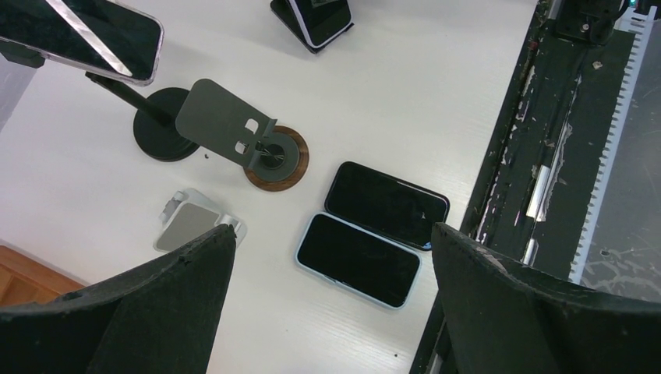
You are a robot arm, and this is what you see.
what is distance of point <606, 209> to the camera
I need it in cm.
41 cm.
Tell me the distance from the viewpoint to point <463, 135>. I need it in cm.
45 cm.
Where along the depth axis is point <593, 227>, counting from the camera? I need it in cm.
41 cm.
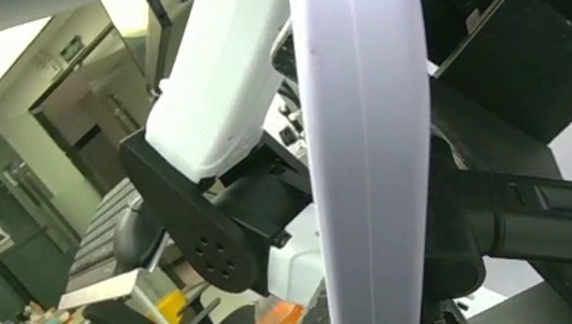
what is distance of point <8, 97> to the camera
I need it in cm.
544 cm.
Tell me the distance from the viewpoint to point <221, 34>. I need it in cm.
37 cm.
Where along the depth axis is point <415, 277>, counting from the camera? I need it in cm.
8 cm.
